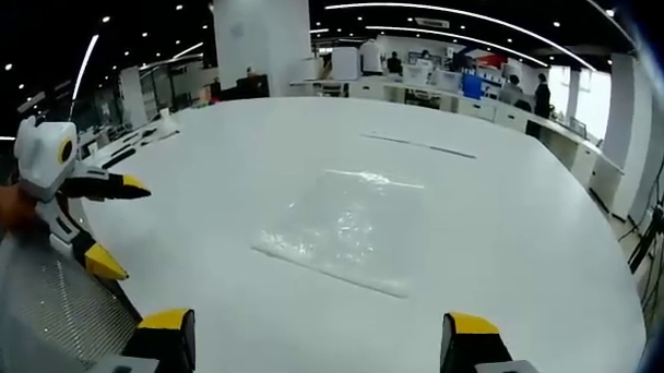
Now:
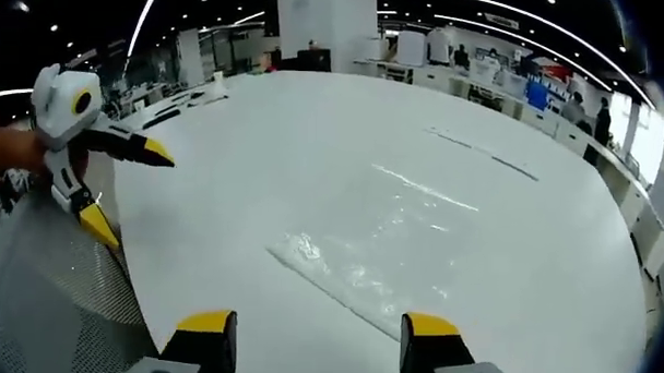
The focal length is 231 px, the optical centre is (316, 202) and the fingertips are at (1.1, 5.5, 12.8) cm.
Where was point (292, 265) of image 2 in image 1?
[278, 255]
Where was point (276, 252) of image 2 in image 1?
[261, 247]
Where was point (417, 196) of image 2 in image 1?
[368, 188]
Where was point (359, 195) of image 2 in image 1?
[319, 194]
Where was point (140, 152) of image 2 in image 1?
[119, 189]
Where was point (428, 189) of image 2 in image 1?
[377, 181]
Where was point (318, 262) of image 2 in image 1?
[299, 249]
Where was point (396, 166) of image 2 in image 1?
[345, 166]
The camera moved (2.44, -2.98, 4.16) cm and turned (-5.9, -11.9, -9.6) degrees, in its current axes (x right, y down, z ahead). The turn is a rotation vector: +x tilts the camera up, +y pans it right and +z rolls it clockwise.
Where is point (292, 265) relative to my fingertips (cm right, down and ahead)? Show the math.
Same point in image 1: (278, 255)
Lens distortion: small
Corrected for the turn = (278, 255) rotated by (5.9, 11.9, 9.6) degrees = (320, 227)
Parallax in y = 227 - 265 = -38 px
Pixels from centre = 227 - 202 = 25 px
Depth = (focal length * move down - pixels from centre * move ahead) / parallax = (231 * (-2.98) - 25 * 4.16) / (-38) = (-688.38 - 104) / (-38) = -792.38 / (-38) = 20.9 cm
Right of the camera ~ -2.2 cm
Down from the camera ~ 5.9 cm
From the fingertips = (right, down, depth) - fingertips = (-2.2, 5.9, 20.9) - (1.1, 5.5, 12.8) = (-3.3, 0.4, 8.1) cm
Would the fingertips close on that exact spot? no
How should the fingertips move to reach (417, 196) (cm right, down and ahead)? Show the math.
Same point in image 1: (368, 188)
Lens distortion: small
Corrected for the turn = (368, 188) rotated by (5.9, 11.9, 9.6) degrees = (426, 176)
Parallax in y = 176 - 196 = -20 px
Pixels from centre = 176 - 202 = -26 px
Depth = (focal length * move down - pixels from centre * move ahead) / parallax = (231 * (-2.98) - (-26) * 4.16) / (-20) = (-688.38 - (-108.16)) / (-20) = -580.22 / (-20) = 29.0 cm
Right of the camera ~ 13.6 cm
Down from the camera ~ -0.8 cm
From the fingertips = (right, down, depth) - fingertips = (13.6, -0.8, 29.0) - (1.1, 5.5, 12.8) = (12.5, -6.3, 16.2) cm
Would the fingertips close on that exact spot? no
